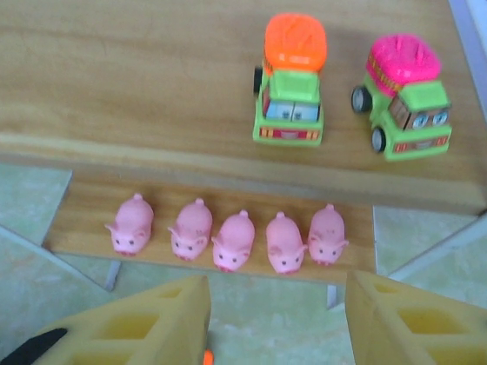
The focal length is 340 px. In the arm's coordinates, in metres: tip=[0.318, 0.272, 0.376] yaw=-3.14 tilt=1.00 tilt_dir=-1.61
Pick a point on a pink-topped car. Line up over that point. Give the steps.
Pink-topped car: pixel (404, 96)
Going straight down, the gripper lands at: (260, 352)
Gap right in the picture ≈ 0.053 m
Gap up in the picture ≈ 0.073 m
Picture right, in the arm's axes = (cos(yaw), sin(yaw)) = (cos(-3.14), sin(-3.14)) = (-1.000, -0.002)
Picture up, in the arm's axes = (-sin(yaw), cos(yaw)) = (0.002, -1.000)
Move = gap right · picture right + gap up · picture up = 0.053 · (-1.000, -0.002) + 0.073 · (0.002, -1.000) = (-0.053, -0.073) m
Goal = tip + move = (0.318, 0.272) + (-0.053, -0.073) = (0.265, 0.199) m
Distance to move = √((-0.053)² + (-0.073)²) = 0.090 m
Lined up before the move (within 0.02 m)? 0.090 ≥ 0.02, so no
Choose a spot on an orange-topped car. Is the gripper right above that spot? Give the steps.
Orange-topped car: pixel (291, 78)
Going straight down, the gripper lands at: (260, 352)
Gap right in the picture ≈ 0.007 m
Gap up in the picture ≈ 0.078 m
Picture right, in the arm's axes = (cos(yaw), sin(yaw)) = (cos(-3.14), sin(-3.14)) = (-1.000, -0.002)
Picture up, in the arm's axes = (-sin(yaw), cos(yaw)) = (0.002, -1.000)
Move = gap right · picture right + gap up · picture up = 0.007 · (-1.000, -0.002) + 0.078 · (0.002, -1.000) = (-0.007, -0.078) m
Goal = tip + move = (0.318, 0.272) + (-0.007, -0.078) = (0.311, 0.194) m
Distance to move = √((-0.007)² + (-0.078)²) = 0.078 m
Lined up (within 0.02 m)? 0.078 ≥ 0.02, so no
